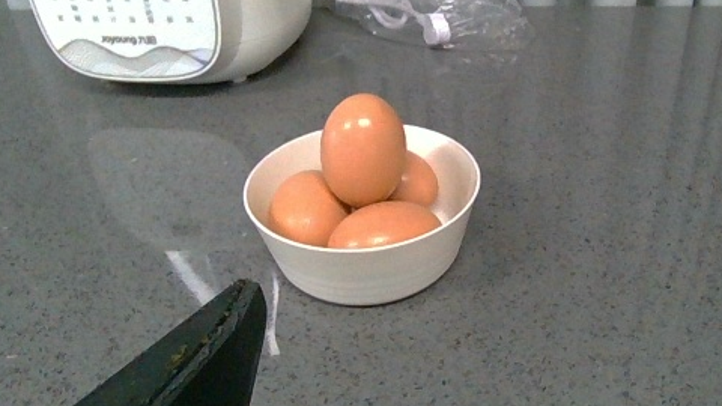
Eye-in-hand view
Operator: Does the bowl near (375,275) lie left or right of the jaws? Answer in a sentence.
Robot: With the gripper as reference, the bowl near (375,275) sits to the left.
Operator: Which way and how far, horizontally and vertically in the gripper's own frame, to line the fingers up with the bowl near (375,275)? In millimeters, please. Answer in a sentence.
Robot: The alignment correction needed for the bowl near (375,275) in gripper coordinates is 39 mm left and 107 mm down.
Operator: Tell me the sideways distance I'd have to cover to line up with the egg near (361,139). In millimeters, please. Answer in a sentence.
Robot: To line the gripper up with the egg near (361,139), it needs to move 47 mm left.
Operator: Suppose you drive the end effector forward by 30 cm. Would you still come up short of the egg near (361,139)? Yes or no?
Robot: no
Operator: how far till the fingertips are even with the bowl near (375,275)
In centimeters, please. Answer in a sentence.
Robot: Measured along the approach axis, the fingertips are short of the bowl near (375,275) by 12.9 cm.
